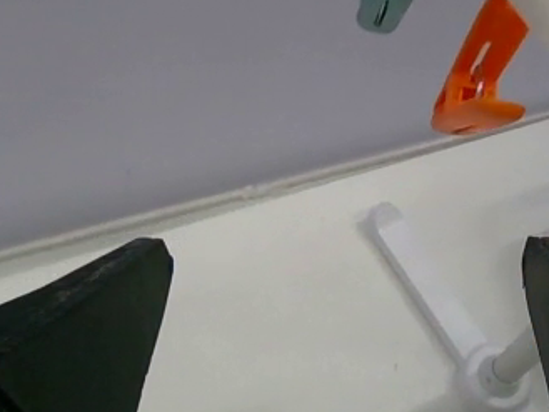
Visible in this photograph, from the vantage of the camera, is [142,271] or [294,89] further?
[294,89]

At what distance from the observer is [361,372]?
54.4 cm

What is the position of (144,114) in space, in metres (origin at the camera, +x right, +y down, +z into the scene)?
(-0.099, -0.072, 0.522)

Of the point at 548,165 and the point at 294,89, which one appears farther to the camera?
the point at 548,165

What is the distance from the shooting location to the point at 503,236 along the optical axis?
634 mm

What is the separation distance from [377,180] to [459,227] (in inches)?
3.73

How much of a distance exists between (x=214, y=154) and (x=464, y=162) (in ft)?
0.89

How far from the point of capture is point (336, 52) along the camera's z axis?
54.1 cm

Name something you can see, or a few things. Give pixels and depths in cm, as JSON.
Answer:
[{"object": "orange clip", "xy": [484, 69], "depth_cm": 18.5}]

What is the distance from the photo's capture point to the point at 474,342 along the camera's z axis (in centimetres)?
54.6

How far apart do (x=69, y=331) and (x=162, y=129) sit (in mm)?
445

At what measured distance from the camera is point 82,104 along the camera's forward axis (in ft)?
1.61

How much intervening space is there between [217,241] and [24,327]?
50.4 cm

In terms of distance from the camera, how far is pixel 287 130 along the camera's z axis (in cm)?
60.3

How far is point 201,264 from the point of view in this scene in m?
0.59

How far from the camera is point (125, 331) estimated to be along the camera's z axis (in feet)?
0.43

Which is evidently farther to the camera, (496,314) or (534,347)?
(496,314)

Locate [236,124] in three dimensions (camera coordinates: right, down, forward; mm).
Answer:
(-32, -71, 572)
